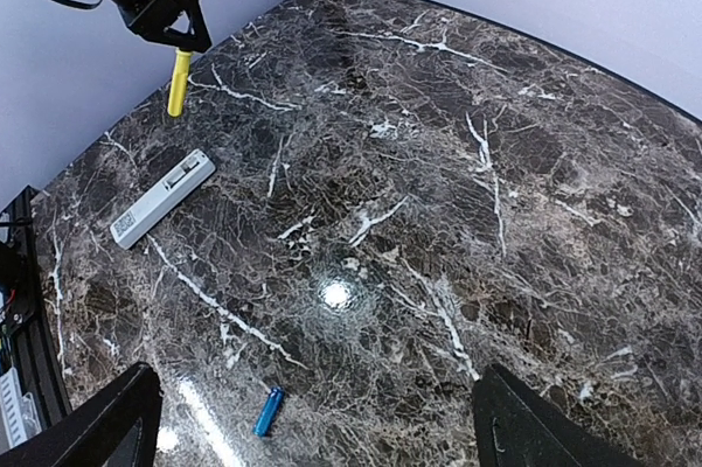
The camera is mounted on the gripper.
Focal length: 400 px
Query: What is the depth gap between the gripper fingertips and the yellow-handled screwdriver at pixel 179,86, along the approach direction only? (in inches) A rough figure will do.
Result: 14 inches ahead.
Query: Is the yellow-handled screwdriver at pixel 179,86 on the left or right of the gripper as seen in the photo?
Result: Pretty sure it's left.
